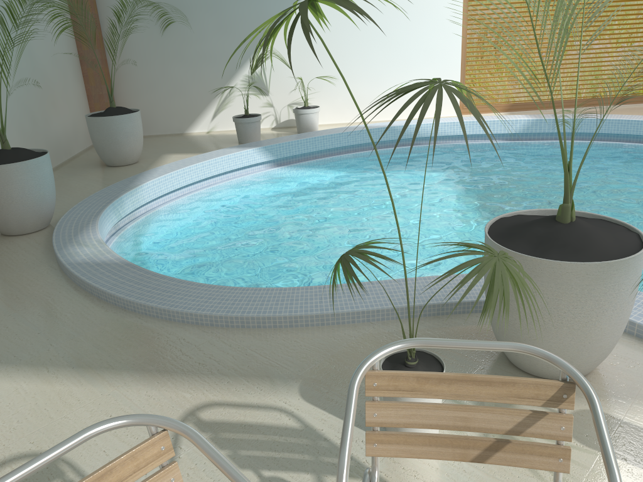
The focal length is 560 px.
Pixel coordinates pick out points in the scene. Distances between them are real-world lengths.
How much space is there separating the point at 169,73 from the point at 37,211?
4466mm

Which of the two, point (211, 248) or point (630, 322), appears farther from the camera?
point (211, 248)

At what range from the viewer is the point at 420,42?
8.52 meters

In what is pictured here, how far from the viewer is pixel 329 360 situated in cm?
277

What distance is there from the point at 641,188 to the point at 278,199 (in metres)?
3.86

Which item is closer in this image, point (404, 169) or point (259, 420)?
point (259, 420)

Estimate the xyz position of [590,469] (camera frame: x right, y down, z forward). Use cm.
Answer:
(98, 83, 203)

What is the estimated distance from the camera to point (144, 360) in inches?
113

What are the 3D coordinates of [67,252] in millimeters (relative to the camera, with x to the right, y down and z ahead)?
(-1885, 86, 4133)

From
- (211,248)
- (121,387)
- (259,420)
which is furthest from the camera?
(211,248)

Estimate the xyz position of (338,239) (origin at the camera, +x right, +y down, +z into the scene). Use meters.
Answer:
(0.15, -0.01, 4.99)

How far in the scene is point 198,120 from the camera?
8.82 meters

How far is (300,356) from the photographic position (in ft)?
9.25

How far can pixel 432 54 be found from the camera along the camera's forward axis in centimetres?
859

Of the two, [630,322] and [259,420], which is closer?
[259,420]

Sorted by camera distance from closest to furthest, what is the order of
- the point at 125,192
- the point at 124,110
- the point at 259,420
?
the point at 259,420 < the point at 125,192 < the point at 124,110

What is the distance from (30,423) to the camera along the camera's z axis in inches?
96.5

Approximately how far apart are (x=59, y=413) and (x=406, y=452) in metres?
1.72

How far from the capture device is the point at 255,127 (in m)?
7.86

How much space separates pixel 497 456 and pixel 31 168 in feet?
14.3

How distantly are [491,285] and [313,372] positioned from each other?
1.21m

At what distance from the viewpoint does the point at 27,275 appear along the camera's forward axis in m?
3.97

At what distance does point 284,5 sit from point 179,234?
180 inches
